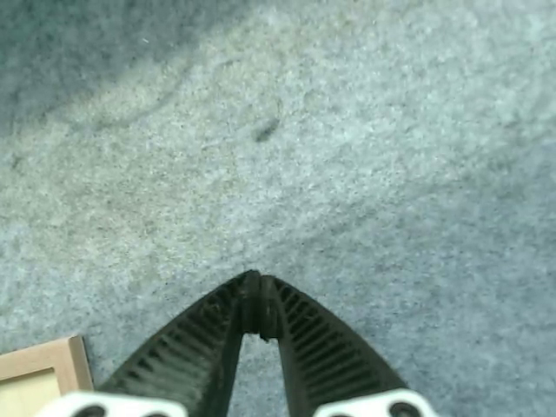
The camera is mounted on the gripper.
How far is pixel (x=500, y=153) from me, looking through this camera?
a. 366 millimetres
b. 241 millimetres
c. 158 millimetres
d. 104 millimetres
c.

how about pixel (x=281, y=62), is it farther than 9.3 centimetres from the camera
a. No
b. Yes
b.

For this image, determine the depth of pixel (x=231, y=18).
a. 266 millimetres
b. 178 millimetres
b.

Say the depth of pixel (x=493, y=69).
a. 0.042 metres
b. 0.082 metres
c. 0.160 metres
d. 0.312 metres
c.

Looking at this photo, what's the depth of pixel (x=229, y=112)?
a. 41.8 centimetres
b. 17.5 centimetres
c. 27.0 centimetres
b.

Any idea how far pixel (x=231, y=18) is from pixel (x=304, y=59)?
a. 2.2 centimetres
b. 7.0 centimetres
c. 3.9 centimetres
c.

